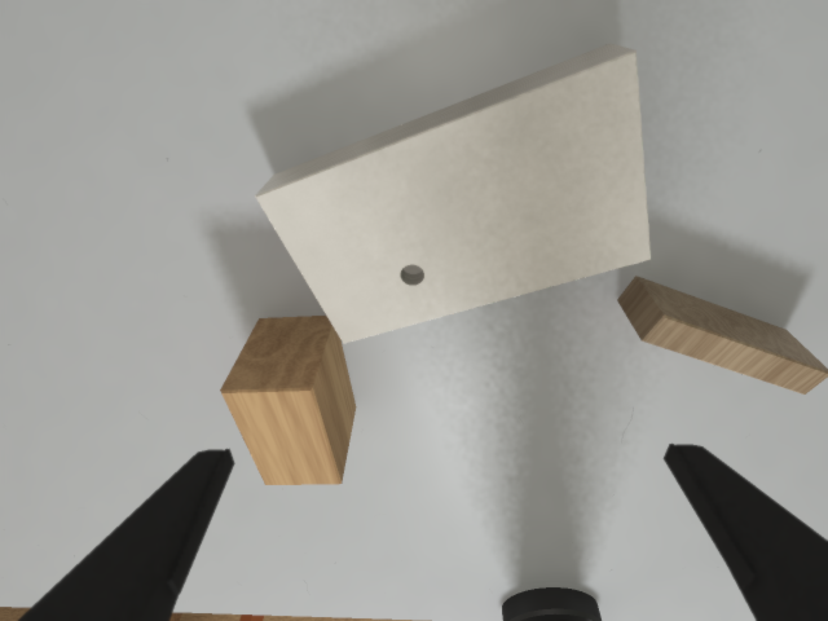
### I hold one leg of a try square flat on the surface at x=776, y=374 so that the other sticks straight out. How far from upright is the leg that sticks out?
0 degrees.

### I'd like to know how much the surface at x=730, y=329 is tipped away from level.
90 degrees.

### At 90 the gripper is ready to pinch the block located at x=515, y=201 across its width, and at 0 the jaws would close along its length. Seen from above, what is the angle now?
20 degrees.

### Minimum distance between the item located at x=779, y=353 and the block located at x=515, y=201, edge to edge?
2.3 cm.

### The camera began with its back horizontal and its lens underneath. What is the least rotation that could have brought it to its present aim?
36 degrees.

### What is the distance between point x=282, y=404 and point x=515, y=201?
12.6 cm.

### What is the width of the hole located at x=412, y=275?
1.0 cm.

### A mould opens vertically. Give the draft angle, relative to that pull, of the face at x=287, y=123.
90 degrees.

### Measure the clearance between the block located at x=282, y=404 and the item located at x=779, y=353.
13.9 cm.

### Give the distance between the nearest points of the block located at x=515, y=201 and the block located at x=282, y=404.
0.8 cm.

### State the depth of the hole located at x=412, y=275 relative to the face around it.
0.9 cm.

